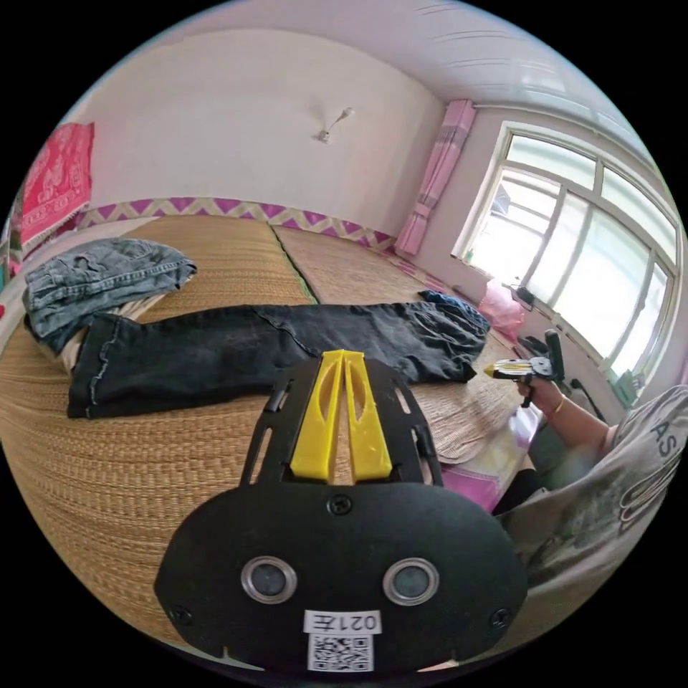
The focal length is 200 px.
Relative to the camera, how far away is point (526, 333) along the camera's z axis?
1.341 meters

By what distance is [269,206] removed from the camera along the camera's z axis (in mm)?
1610

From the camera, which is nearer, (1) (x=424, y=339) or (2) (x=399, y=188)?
(1) (x=424, y=339)

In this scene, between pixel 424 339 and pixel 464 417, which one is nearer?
pixel 464 417

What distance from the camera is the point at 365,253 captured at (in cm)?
171.8

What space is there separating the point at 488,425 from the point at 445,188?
2594mm

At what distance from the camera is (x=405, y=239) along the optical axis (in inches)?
85.47

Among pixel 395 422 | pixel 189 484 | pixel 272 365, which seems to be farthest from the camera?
pixel 272 365

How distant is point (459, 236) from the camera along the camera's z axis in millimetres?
1762

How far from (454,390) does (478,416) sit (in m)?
0.088

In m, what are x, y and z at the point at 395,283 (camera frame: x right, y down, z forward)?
(0.292, -0.391, 1.116)

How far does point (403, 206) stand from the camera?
2.160 m

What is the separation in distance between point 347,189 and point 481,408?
238.4 centimetres

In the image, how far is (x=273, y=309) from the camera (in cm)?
41.1

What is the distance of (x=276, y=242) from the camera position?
3.444ft

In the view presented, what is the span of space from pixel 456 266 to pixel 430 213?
76.6cm

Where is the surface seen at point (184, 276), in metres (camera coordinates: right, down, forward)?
(-0.385, -0.177, 0.369)

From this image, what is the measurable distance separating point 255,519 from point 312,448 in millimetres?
32

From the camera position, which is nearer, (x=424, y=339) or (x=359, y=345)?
(x=359, y=345)

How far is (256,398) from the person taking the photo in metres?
0.257

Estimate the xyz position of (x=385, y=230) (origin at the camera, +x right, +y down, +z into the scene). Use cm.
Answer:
(50.8, -154.9, 230.7)

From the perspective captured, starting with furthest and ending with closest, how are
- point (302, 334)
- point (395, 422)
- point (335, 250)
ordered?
point (335, 250) → point (302, 334) → point (395, 422)

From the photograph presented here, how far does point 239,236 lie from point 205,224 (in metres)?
0.482
